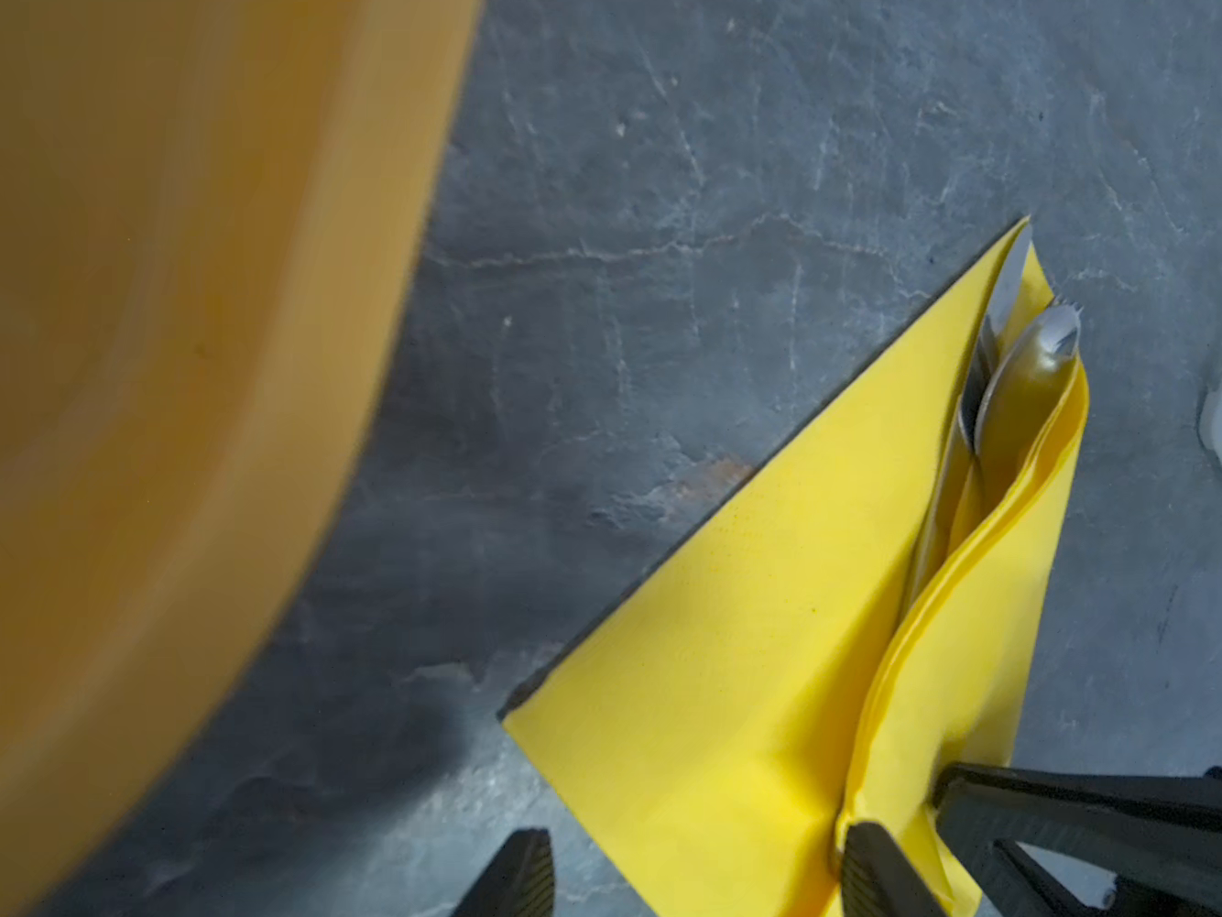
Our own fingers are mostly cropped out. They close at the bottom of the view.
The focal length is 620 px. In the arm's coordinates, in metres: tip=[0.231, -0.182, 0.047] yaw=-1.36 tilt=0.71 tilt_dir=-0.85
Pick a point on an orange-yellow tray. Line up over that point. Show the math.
Orange-yellow tray: at (80, 401)
Where the gripper would land: (571, 767)
Error right in the image: about -0.064 m
Error up in the image: about 0.066 m
Image right, in the arm's axes = (cos(yaw), sin(yaw)) = (cos(-1.36), sin(-1.36)) = (0.209, -0.978)
Image up, in the arm's axes = (-sin(yaw), cos(yaw)) = (0.978, 0.209)
Move = error right * image right + error up * image up = -0.064 * (0.209, -0.978) + 0.066 * (0.978, 0.209) = (0.051, 0.076) m
Goal = tip + move = (0.231, -0.182) + (0.051, 0.076) = (0.282, -0.106) m
Distance to move = sqrt(0.051^2 + 0.076^2) = 0.092 m
Already lined up (within 0.02 m)? 0.092 >= 0.02, so no
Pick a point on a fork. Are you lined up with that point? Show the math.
Fork: at (1073, 312)
Where the gripper would land: (571, 767)
Error right in the image: about 0.151 m
Error up in the image: about 0.093 m
Image right, in the arm's axes = (cos(yaw), sin(yaw)) = (cos(-1.36), sin(-1.36)) = (0.209, -0.978)
Image up, in the arm's axes = (-sin(yaw), cos(yaw)) = (0.978, 0.209)
Move = error right * image right + error up * image up = 0.151 * (0.209, -0.978) + 0.093 * (0.978, 0.209) = (0.123, -0.128) m
Goal = tip + move = (0.231, -0.182) + (0.123, -0.128) = (0.354, -0.310) m
Distance to move = sqrt(0.123^2 + (-0.128)^2) = 0.178 m
Lined up (within 0.02 m)? 0.178 >= 0.02, so no
